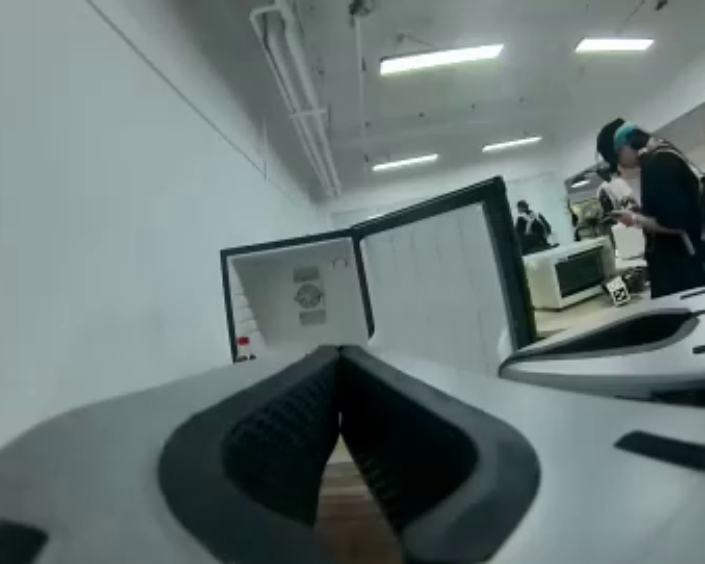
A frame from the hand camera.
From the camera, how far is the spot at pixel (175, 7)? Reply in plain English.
In this image, the depth of the spot at pixel (175, 7) is roughly 1099 mm.
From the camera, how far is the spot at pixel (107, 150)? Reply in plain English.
In this image, the depth of the spot at pixel (107, 150) is roughly 810 mm.
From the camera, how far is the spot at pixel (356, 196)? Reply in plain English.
In this image, the depth of the spot at pixel (356, 196) is roughly 4900 mm.
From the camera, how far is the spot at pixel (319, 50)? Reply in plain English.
In this image, the depth of the spot at pixel (319, 50) is roughly 2643 mm.
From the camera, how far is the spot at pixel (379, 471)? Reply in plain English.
In this image, the depth of the spot at pixel (379, 471) is roughly 99 mm.
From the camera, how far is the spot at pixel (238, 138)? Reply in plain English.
In this image, the depth of the spot at pixel (238, 138) is roughly 2056 mm.
